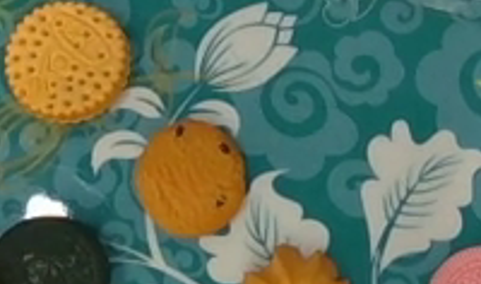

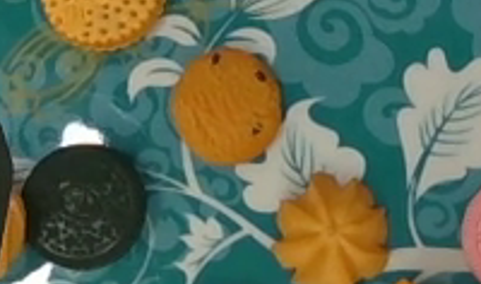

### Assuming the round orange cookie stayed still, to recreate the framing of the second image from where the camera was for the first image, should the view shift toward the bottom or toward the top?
toward the bottom

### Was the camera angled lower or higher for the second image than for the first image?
lower

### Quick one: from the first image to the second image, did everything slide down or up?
up

